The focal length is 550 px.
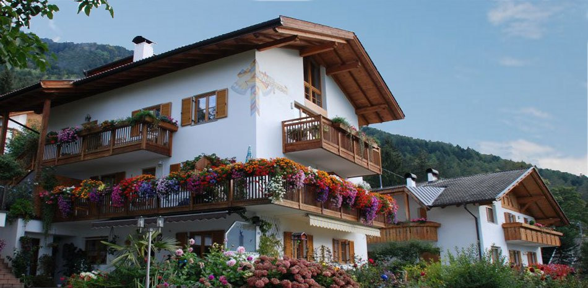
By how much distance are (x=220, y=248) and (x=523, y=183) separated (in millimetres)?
25655

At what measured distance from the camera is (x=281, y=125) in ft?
67.2

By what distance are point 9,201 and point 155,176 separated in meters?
5.62

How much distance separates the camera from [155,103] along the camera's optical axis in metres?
22.2

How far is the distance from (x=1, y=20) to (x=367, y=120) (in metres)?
21.8

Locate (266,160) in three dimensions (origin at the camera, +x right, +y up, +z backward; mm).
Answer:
(-850, -516, -17000)

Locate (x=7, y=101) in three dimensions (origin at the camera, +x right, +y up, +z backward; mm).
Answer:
(-12199, 1816, -23422)

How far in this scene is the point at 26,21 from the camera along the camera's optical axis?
9.52 metres

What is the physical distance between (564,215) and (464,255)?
28302mm

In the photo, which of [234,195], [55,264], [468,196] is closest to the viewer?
[234,195]

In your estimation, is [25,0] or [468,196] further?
[468,196]

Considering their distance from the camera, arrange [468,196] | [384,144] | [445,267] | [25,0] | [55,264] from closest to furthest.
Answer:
[25,0] < [445,267] < [55,264] < [468,196] < [384,144]

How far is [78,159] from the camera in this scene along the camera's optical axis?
21.7m

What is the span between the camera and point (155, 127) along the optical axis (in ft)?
67.2

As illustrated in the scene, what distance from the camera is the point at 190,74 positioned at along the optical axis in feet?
70.7

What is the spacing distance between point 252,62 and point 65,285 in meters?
9.70

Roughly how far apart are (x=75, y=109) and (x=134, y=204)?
7649mm

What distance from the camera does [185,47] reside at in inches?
792

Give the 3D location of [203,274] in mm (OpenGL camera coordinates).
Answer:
(-2163, -3101, -13141)

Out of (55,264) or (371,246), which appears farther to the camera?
(371,246)

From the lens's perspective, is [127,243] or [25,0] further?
[127,243]

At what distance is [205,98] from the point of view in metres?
20.9

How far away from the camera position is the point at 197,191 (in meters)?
17.9
